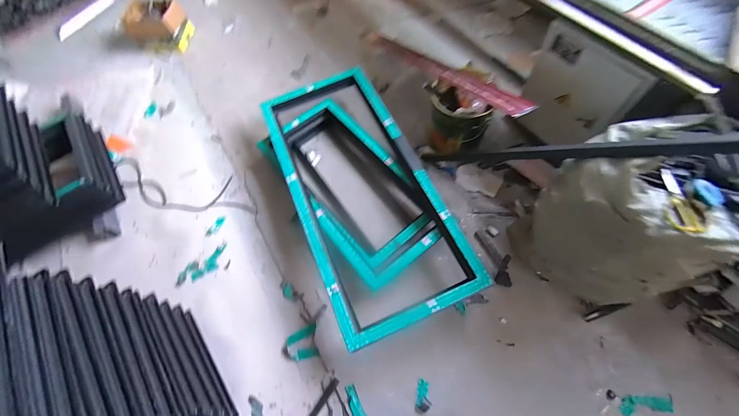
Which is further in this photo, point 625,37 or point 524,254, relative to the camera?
point 524,254

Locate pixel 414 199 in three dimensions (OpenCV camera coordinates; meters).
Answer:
(0.216, -0.042, 1.502)

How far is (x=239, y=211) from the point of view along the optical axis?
5.328 feet

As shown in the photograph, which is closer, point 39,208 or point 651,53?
point 651,53

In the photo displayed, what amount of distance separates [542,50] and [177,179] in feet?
6.342

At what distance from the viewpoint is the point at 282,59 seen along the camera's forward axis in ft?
7.013

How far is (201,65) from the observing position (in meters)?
2.188

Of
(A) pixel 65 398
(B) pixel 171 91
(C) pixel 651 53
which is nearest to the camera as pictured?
(A) pixel 65 398

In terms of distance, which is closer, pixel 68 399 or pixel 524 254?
pixel 68 399

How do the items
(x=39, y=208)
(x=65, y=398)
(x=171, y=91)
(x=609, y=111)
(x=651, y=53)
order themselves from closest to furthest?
1. (x=65, y=398)
2. (x=651, y=53)
3. (x=609, y=111)
4. (x=39, y=208)
5. (x=171, y=91)

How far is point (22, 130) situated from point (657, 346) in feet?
9.486

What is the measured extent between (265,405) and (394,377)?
0.520 meters

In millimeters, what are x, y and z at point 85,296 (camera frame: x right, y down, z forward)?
(-817, 255, 894)

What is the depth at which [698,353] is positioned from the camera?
3.949ft

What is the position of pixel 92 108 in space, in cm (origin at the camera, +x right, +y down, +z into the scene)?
(-181.9, -65.2, 203.6)

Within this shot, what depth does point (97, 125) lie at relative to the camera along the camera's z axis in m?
1.898

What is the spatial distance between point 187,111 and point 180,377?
5.360ft

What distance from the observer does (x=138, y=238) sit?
5.264ft

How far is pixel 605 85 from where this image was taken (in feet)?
3.738

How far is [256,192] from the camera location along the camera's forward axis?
1.672 meters

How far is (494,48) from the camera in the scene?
204.9 cm

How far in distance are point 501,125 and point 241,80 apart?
65.39 inches

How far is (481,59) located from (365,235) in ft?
4.988
